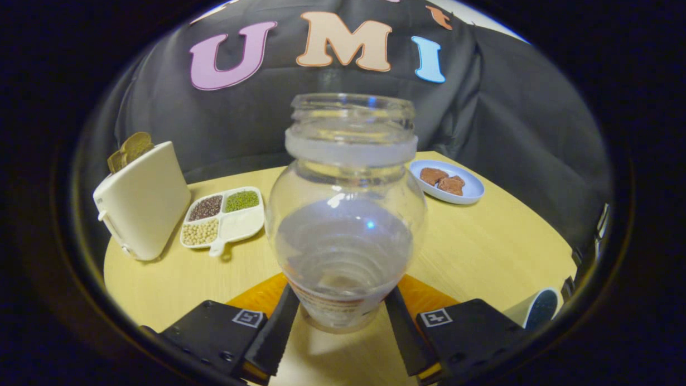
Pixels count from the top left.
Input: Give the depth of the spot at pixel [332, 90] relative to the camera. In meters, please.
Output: around 0.514 meters
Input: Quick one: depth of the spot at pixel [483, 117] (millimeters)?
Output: around 685 millimeters
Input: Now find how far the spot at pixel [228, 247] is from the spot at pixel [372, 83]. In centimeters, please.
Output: around 68.0 centimeters
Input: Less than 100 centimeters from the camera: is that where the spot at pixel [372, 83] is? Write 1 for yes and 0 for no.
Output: 1
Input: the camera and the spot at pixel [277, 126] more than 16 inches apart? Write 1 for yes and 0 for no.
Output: 1
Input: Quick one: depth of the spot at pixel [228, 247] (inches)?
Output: around 8.4 inches
